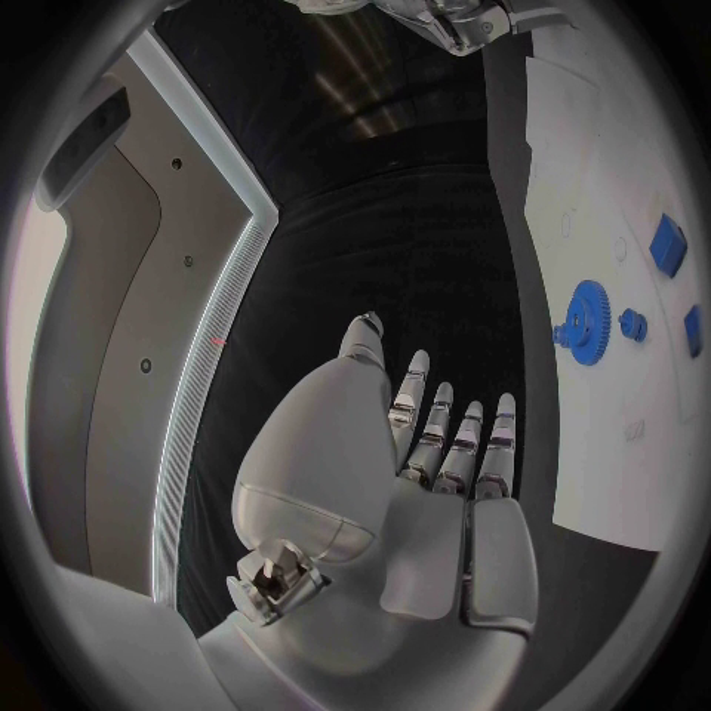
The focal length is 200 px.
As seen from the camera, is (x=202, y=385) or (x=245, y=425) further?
(x=202, y=385)

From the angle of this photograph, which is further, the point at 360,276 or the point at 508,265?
the point at 360,276

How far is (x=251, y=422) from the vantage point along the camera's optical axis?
0.863m

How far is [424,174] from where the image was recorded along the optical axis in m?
0.905

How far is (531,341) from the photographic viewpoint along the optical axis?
0.244m

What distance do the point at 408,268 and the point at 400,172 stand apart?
679 mm

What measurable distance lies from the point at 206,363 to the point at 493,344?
62.65 inches

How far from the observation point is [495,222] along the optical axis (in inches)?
24.24

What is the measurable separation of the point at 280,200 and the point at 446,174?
4.502ft

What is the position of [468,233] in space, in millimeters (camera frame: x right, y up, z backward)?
(443, 388, -660)

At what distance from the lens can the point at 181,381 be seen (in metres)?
1.021

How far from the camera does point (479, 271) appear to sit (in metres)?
0.595

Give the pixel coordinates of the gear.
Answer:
(588, 314)

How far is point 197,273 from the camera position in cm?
108.0

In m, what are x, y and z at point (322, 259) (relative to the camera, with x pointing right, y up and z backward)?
(-0.192, 0.414, -1.023)

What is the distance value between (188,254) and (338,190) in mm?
1115

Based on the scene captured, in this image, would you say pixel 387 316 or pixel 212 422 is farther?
pixel 212 422

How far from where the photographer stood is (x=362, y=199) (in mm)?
1064
